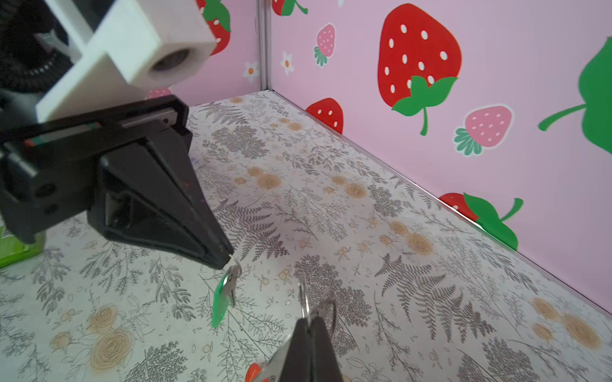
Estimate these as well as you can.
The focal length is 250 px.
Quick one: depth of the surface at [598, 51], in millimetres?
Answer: 301 millimetres
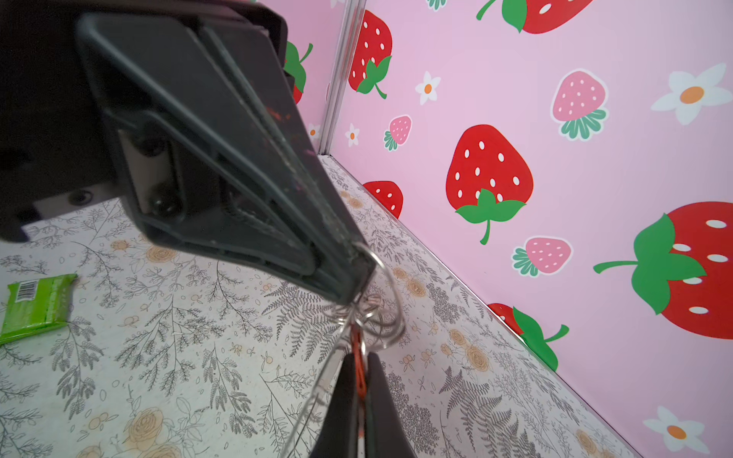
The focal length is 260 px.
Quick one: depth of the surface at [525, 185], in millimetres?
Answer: 475 millimetres
